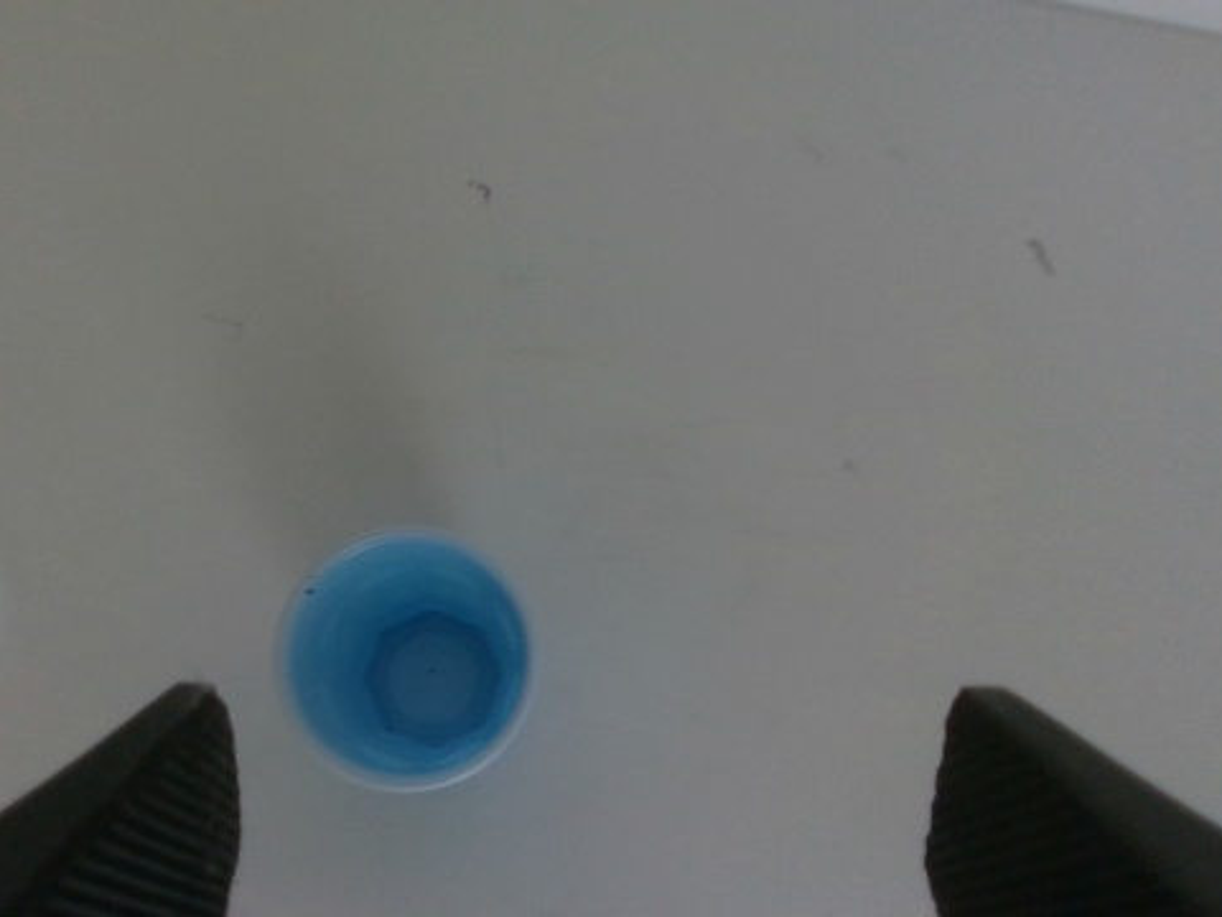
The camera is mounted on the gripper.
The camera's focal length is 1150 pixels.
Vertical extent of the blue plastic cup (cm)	5.5
